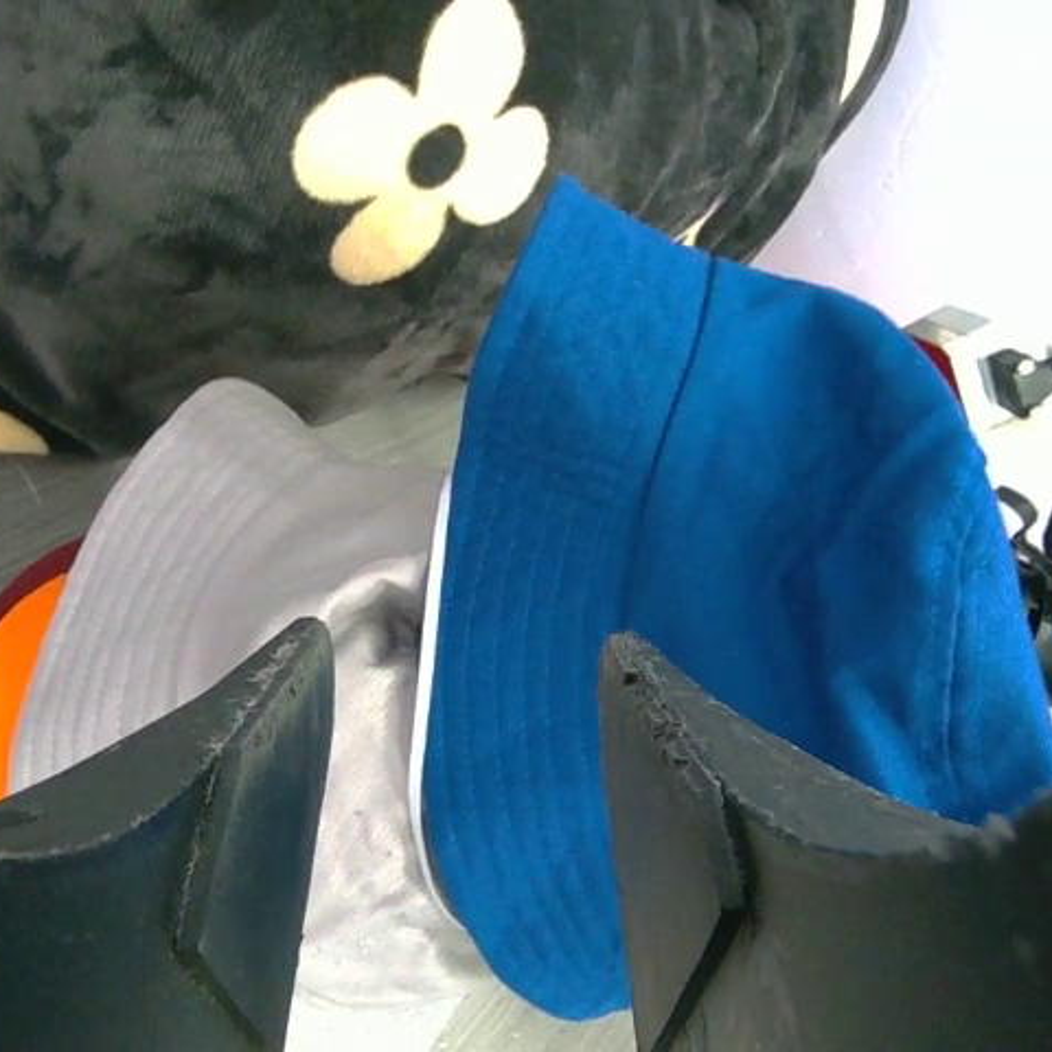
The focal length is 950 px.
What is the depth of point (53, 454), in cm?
44.5
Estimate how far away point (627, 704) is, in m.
0.11
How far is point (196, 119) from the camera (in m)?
0.32
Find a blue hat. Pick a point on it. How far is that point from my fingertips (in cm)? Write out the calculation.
Where the fingertips would meet: pixel (459, 645), depth ~ 14.9 cm
Blue hat: pixel (724, 498), depth ~ 23.2 cm
Ahead = object depth - fingertip depth = 23.2 - 14.9 = 8.3 cm
Right of the fingertips ~ 6.3 cm
Down from the fingertips ~ -2.6 cm
Distance = sqrt(ahead**2 + right**2 + down**2) = sqrt(8.3**2 + 6.3**2 + (-2.6)**2) = 10.7 cm
